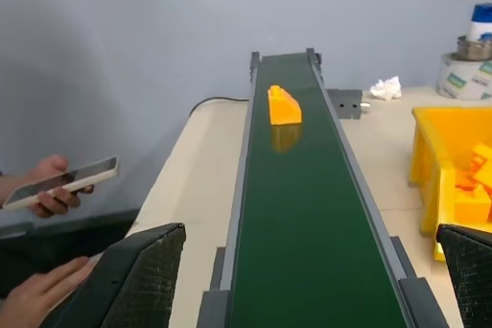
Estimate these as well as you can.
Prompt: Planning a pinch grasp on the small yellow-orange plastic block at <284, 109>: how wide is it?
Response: 2.9 cm

